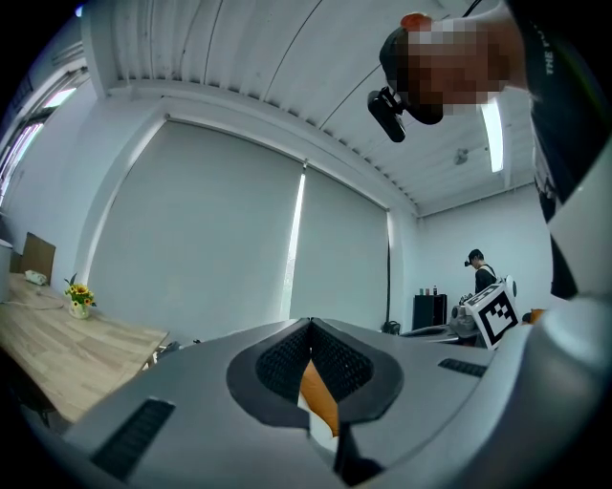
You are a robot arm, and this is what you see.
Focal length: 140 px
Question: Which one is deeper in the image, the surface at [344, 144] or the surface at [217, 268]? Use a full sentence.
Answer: Of the two, the surface at [217, 268] and the surface at [344, 144], the farther is the surface at [344, 144].

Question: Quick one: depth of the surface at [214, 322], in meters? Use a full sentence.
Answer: The picture puts the surface at [214, 322] at a depth of 0.93 m.

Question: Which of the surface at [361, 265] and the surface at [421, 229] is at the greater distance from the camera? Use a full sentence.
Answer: In this photo, of the surface at [361, 265] and the surface at [421, 229], the more distant one is the surface at [421, 229].

